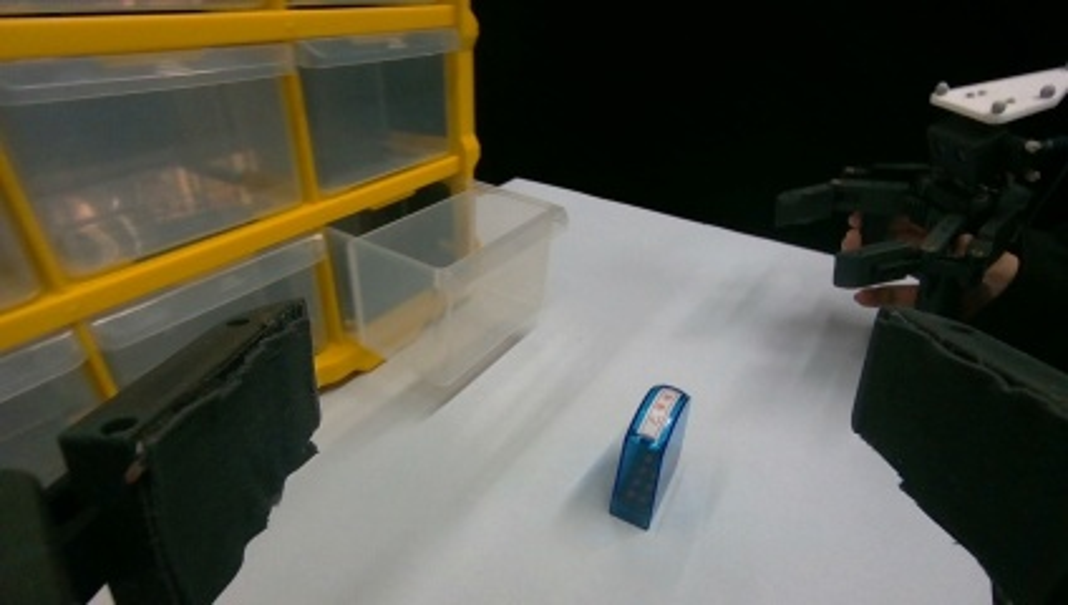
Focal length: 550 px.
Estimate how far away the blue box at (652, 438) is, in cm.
27.3
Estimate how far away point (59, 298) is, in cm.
21.2
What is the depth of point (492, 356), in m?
0.390
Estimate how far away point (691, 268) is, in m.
0.516
